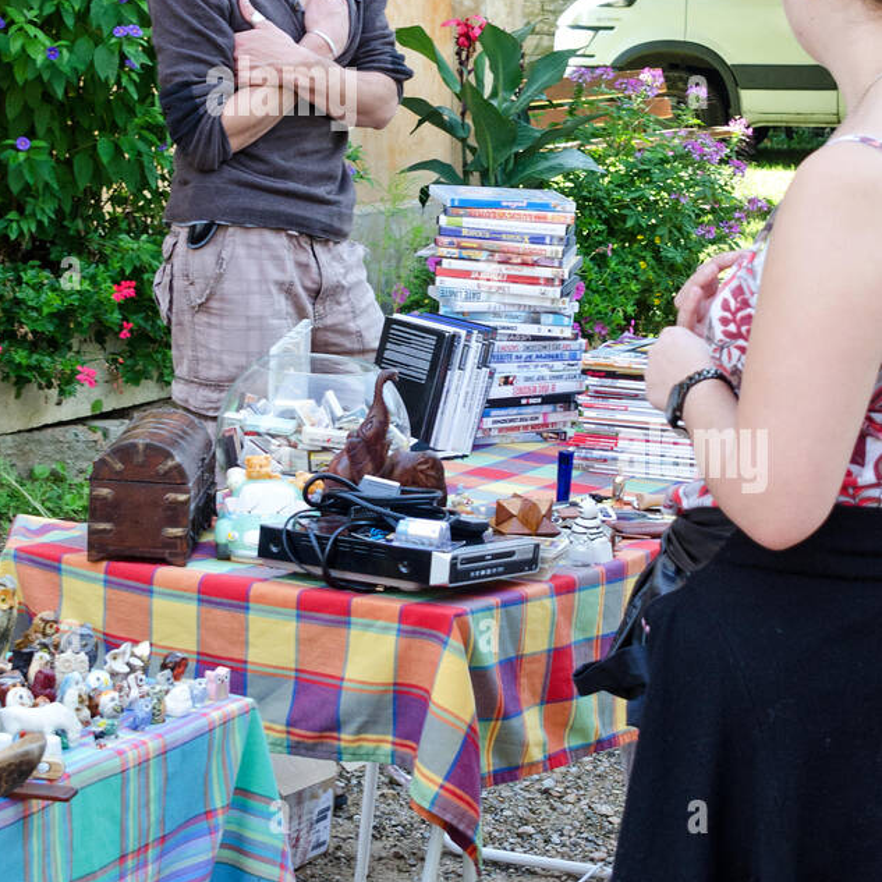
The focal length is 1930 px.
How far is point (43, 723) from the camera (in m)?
2.227
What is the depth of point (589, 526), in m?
2.797
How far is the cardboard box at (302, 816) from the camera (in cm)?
369.1
